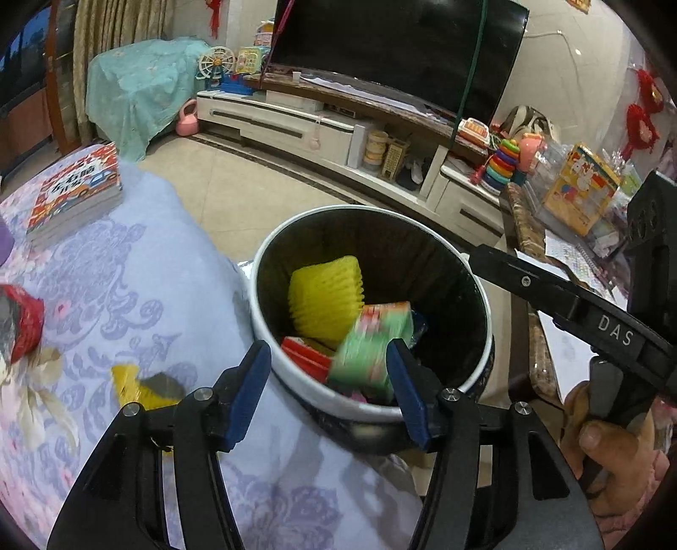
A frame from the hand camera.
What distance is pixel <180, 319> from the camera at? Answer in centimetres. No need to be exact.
17cm.
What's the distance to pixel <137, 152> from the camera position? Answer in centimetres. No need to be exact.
118cm.
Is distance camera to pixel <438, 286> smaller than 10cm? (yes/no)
No.
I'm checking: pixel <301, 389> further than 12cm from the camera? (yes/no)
Yes.
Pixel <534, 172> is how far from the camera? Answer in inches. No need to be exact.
20in.
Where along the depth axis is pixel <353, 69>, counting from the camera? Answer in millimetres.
935mm.
